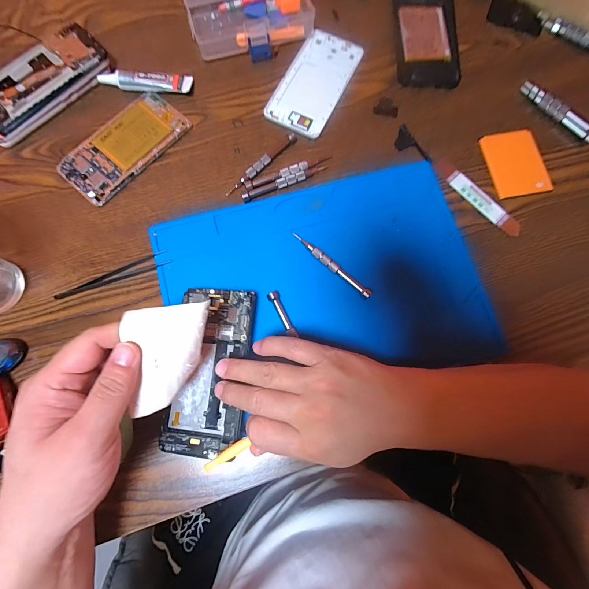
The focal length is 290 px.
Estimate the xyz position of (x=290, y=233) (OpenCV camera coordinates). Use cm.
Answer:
(-0.4, -6.5, 31.4)

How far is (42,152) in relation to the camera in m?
0.333

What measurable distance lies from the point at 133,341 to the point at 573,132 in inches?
20.94

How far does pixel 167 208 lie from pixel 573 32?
565mm

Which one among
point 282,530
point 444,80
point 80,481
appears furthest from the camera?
point 444,80

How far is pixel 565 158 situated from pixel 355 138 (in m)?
0.258

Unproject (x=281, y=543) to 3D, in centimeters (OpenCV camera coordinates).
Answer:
(-1.4, 27.5, 32.6)

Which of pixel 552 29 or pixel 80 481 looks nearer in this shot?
pixel 80 481

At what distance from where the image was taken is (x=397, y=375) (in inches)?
9.88

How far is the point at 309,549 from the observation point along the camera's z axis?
0.309 meters

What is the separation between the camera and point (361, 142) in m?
0.347

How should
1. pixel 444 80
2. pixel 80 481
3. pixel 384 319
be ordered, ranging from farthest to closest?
pixel 444 80, pixel 384 319, pixel 80 481

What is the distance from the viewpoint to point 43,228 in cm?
31.3

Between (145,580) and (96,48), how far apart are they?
0.715 meters

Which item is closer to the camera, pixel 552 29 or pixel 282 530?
pixel 282 530

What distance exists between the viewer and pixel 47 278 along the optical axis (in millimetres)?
302

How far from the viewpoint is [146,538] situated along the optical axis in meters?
0.459

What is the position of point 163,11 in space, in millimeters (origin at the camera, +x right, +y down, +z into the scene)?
(-170, -369, 383)

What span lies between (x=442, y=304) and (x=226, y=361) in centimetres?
22.2

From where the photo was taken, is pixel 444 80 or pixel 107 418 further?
pixel 444 80

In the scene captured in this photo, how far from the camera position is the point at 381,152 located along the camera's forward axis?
345 millimetres

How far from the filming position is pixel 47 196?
322 mm

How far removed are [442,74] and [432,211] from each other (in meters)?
0.190
